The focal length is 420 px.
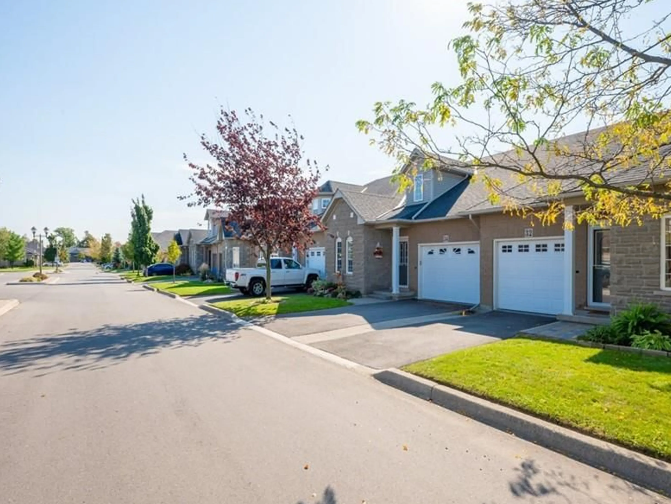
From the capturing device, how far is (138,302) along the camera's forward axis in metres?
18.9

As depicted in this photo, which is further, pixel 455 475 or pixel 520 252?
pixel 520 252

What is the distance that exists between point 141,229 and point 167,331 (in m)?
36.9

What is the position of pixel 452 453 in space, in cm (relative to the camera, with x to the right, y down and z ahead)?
(121, 206, 415)

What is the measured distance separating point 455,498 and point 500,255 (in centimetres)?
1116

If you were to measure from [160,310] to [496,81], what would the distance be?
47.6ft

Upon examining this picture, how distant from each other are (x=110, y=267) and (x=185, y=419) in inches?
2980

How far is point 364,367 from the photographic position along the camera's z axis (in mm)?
7452

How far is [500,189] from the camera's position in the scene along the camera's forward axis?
614cm

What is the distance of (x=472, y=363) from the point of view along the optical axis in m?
6.83

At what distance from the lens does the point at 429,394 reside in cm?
586

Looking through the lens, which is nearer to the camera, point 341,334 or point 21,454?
point 21,454

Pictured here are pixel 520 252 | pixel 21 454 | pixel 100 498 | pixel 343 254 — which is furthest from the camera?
pixel 343 254

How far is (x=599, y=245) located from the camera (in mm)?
11148

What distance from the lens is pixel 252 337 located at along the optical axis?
10429 millimetres

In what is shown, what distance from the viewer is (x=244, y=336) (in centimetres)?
1057

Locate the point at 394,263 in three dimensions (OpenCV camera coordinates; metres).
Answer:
(2.52, 0.51, 17.34)

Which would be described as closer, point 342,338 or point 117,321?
point 342,338

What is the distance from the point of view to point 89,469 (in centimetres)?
391

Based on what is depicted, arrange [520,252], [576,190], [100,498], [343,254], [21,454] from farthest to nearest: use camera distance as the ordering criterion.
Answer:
[343,254], [520,252], [576,190], [21,454], [100,498]

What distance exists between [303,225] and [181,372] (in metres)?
10.1

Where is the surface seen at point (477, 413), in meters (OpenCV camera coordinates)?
(1.80, 2.04, 5.14)

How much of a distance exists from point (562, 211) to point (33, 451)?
1213 centimetres
